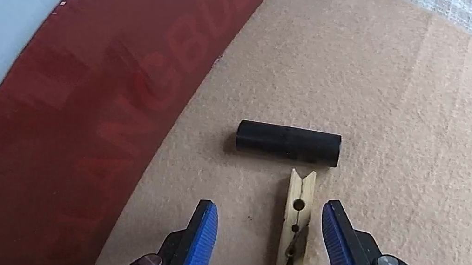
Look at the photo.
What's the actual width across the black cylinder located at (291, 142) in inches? 0.6 inches
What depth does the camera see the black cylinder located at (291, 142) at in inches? 5.4 inches
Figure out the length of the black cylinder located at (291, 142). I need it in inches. 2.0 inches
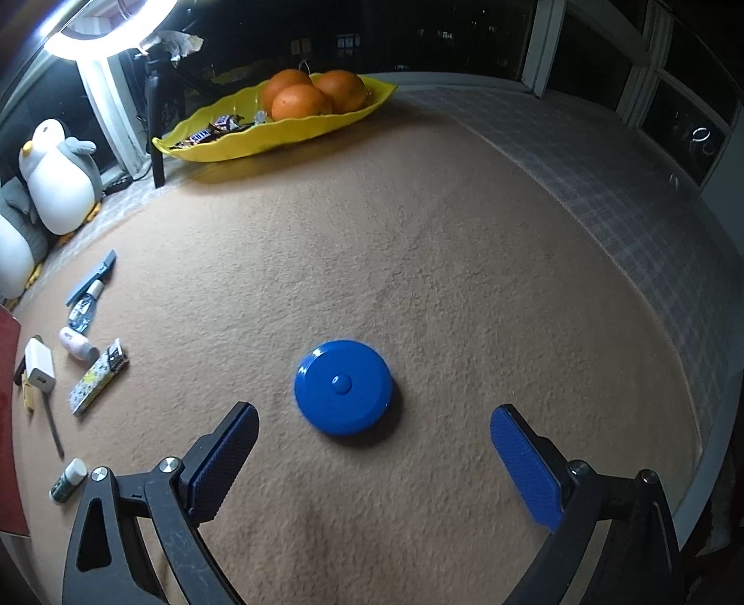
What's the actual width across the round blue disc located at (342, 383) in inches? 1.9 inches
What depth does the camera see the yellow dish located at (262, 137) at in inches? 8.7 inches
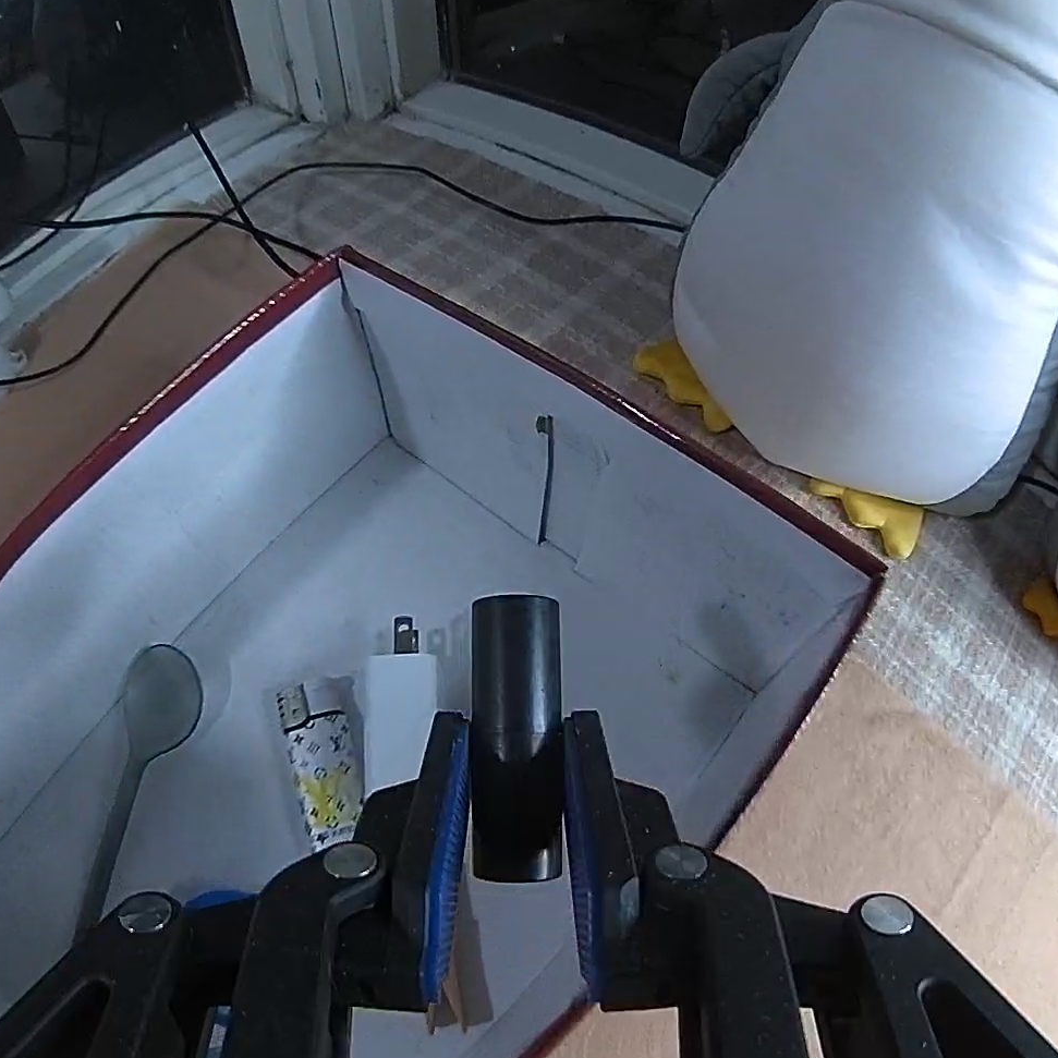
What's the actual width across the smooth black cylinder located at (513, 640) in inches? 0.6 inches
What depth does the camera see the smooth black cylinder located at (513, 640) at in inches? 4.7 inches
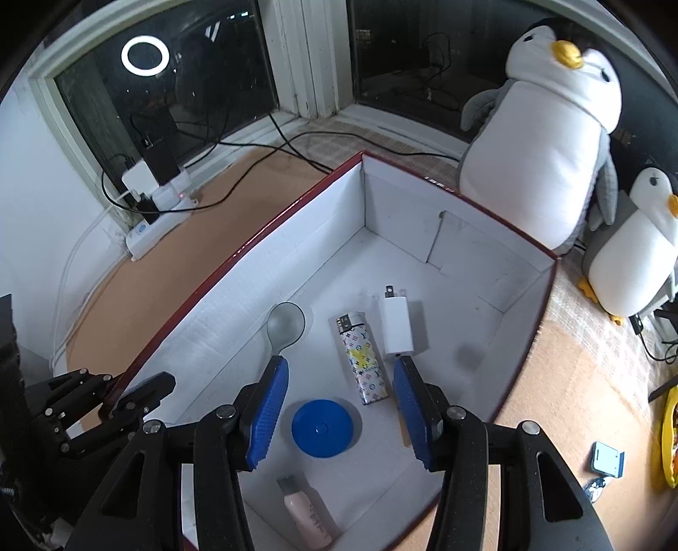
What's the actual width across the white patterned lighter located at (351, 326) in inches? 0.9 inches
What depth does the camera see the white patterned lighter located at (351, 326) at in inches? 9.1 inches
